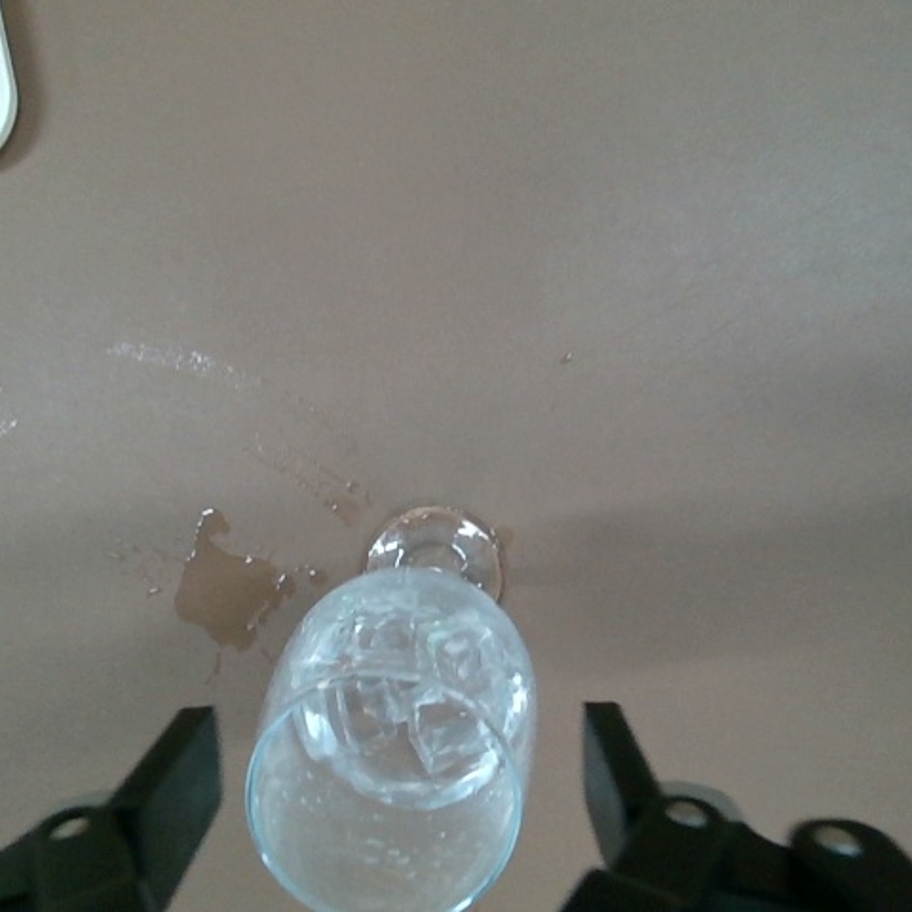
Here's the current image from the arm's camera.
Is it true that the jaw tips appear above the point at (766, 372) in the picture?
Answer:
no
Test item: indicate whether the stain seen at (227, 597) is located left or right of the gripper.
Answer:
left
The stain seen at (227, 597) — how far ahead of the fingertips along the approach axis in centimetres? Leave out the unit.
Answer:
20.0
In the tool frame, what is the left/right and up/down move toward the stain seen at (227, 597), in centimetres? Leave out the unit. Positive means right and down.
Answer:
[-9.8, 3.2]
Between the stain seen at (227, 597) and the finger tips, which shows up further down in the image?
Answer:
the finger tips
